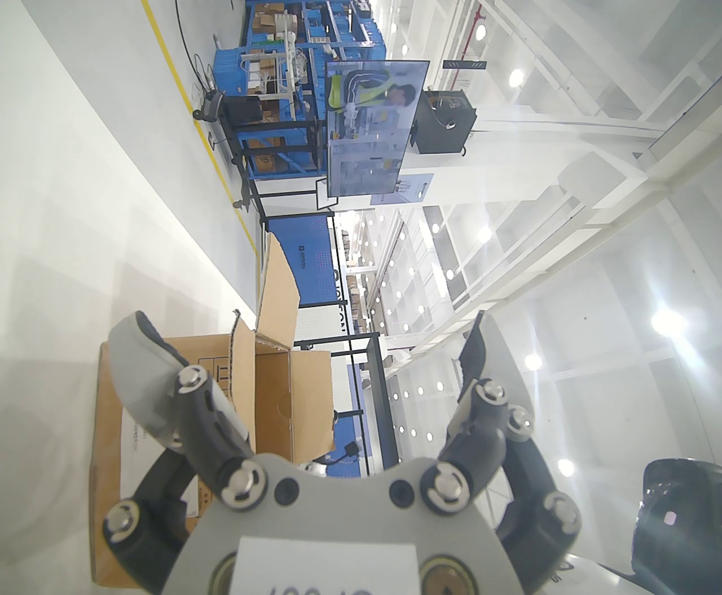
Which of the surface at (x=133, y=448) and the surface at (x=558, y=97) is the camera farther from?
the surface at (x=558, y=97)
So how far away from us is the surface at (x=629, y=257) in this picture (centimetres)?
393 centimeters
Say the depth of the surface at (x=605, y=347). Measure in centimetres.
402 centimeters
